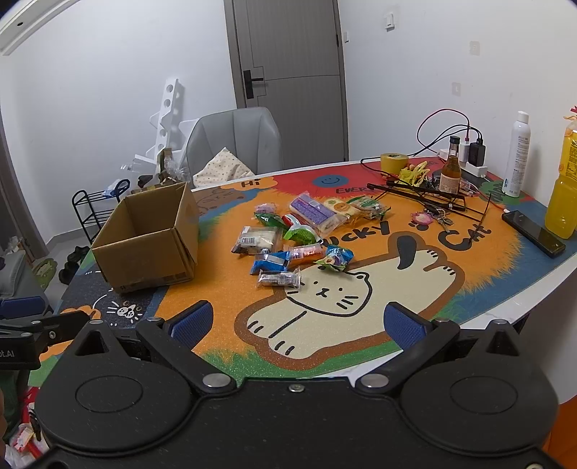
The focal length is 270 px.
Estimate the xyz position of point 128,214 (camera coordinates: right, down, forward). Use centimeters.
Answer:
(-37.3, -5.2, 51.8)

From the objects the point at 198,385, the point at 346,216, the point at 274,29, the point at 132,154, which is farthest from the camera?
the point at 132,154

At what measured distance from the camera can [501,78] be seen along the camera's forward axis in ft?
1.821

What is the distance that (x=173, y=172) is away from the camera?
1.846 m

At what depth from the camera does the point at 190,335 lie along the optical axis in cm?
10.8

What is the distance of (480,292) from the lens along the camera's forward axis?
0.324 metres

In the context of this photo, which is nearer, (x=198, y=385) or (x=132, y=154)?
(x=198, y=385)

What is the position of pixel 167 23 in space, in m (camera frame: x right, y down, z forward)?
(-1.002, -1.674, 1.418)

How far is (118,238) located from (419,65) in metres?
1.322

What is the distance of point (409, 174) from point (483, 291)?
14.69 inches

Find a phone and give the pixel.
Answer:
(533, 233)

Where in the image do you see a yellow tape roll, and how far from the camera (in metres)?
(394, 162), 0.673 metres

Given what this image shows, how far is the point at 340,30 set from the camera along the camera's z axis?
168.6cm

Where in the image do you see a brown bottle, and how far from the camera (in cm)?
(451, 170), 54.5 cm

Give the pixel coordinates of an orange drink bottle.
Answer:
[563,184]

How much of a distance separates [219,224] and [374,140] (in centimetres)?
146.0

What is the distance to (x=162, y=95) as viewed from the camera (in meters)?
1.732

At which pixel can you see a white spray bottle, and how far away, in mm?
(518, 155), 500 mm

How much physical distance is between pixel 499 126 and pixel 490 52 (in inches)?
10.37

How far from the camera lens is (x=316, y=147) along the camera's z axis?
2.219 metres

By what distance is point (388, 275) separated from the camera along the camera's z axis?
38.3 cm

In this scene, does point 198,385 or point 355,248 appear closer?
point 198,385
